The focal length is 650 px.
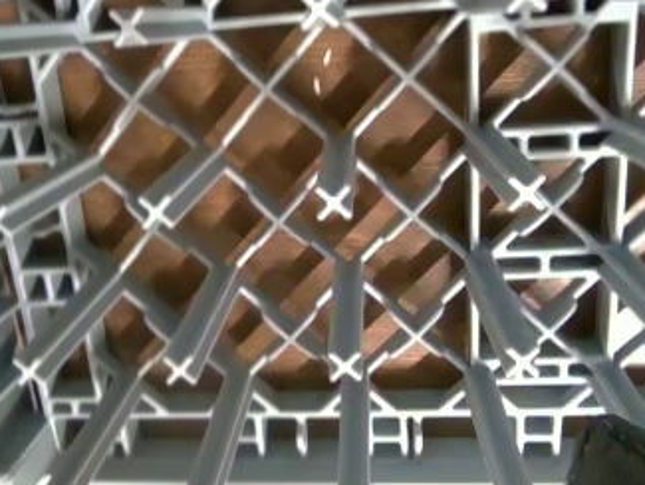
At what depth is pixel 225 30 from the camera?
0.256 metres

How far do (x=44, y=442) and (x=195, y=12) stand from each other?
22.0cm

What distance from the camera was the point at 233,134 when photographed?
270 mm

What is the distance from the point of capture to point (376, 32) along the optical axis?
0.254 meters

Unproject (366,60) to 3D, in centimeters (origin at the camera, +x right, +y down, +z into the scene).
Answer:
(1.7, -7.4, 26.1)

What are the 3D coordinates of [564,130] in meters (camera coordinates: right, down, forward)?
(0.092, -0.043, 0.252)

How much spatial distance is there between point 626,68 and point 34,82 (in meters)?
0.237

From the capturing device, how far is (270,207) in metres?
0.276

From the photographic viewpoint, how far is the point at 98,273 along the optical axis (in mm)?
282

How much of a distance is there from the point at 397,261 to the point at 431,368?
0.182 ft

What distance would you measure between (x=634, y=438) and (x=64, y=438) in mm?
298

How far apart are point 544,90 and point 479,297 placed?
3.37 inches

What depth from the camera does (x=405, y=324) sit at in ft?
0.943

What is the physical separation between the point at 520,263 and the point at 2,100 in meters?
0.235

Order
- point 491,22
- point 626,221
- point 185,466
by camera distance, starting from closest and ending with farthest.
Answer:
point 491,22 → point 626,221 → point 185,466

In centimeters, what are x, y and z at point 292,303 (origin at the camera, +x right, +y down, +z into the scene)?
(-1.4, 2.8, 30.2)

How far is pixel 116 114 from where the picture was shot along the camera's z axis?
0.887ft

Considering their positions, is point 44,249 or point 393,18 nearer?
point 393,18

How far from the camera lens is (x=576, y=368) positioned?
11.49 inches

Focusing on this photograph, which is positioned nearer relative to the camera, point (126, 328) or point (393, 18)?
point (393, 18)

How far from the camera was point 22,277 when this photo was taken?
0.287 m

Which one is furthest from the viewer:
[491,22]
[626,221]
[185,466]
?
[185,466]
